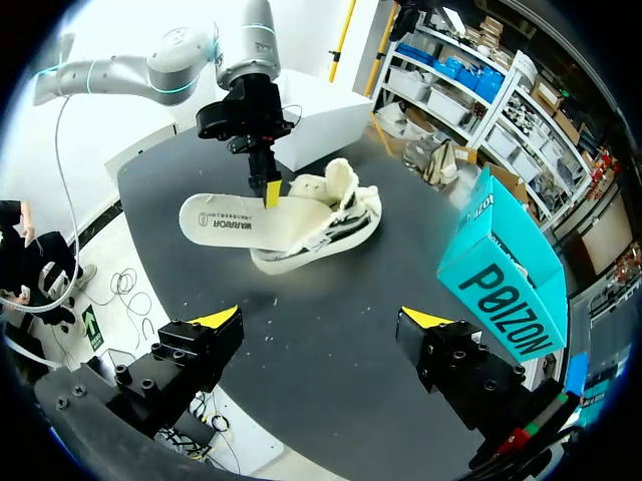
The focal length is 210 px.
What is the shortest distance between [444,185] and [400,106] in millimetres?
1241

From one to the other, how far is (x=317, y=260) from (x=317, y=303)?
75 mm

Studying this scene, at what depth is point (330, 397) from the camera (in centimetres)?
23.8

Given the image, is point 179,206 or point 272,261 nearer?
point 272,261

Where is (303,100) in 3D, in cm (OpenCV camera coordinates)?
(-6.6, -49.1, 64.1)

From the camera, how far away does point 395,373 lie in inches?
10.66

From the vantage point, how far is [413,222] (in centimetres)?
45.9

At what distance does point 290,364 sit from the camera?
0.257 metres

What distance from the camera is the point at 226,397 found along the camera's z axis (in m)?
0.211

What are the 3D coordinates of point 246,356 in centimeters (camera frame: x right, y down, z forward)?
(-10.6, 16.6, 25.0)

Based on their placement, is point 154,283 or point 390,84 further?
point 390,84

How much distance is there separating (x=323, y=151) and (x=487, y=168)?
5.267 ft

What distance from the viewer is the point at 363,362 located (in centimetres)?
27.5

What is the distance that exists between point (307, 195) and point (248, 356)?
25.9 centimetres

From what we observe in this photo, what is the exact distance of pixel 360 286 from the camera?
34.6 cm

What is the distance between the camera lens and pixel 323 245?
31.9 centimetres

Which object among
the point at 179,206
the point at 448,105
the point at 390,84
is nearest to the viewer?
the point at 179,206

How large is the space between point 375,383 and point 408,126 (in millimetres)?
2390

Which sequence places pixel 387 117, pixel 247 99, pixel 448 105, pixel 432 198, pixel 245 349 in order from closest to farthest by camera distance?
pixel 247 99 < pixel 245 349 < pixel 432 198 < pixel 448 105 < pixel 387 117

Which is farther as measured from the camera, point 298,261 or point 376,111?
point 376,111

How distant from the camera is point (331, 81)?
127.5 cm

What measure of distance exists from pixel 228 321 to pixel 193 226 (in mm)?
175

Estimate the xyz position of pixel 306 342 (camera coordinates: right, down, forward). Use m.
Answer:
(-0.023, 0.151, 0.280)
